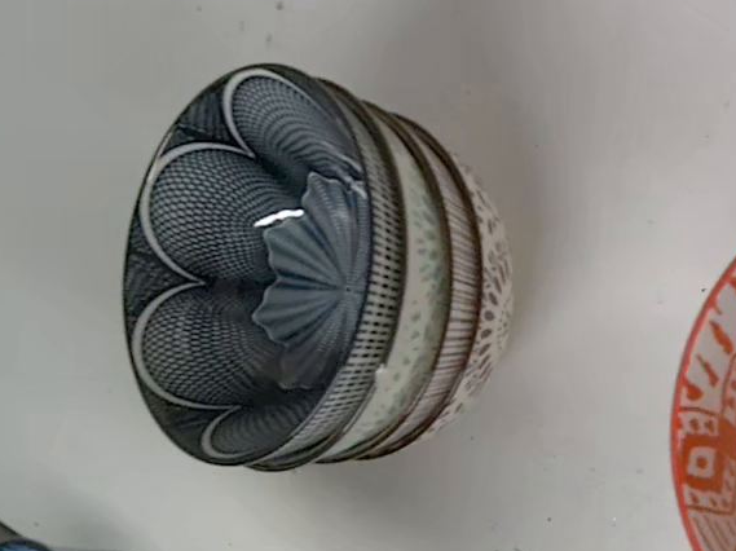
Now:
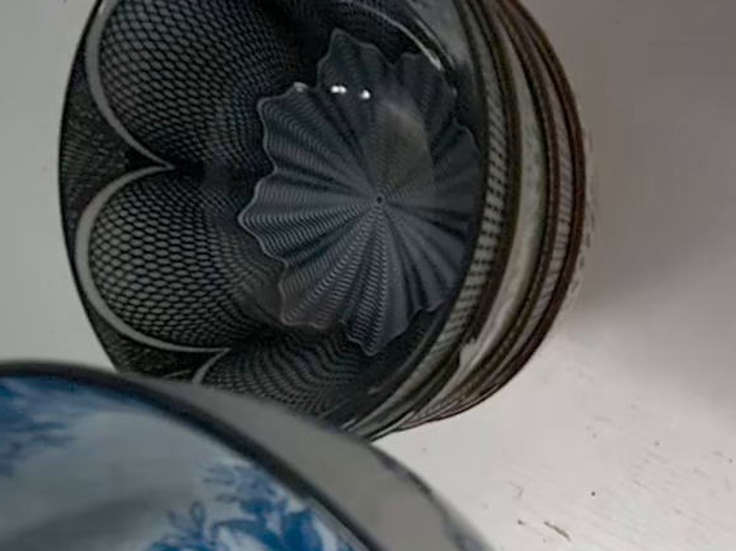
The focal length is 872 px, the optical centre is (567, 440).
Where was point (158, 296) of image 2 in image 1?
[190, 372]
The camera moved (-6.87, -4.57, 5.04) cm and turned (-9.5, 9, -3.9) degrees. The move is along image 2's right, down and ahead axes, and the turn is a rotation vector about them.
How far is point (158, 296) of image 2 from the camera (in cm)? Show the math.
Match in image 1: (190, 372)
Lens distortion: small, but non-square pixels can throw off triangulation
Depth by eye ≈ 21.2 cm
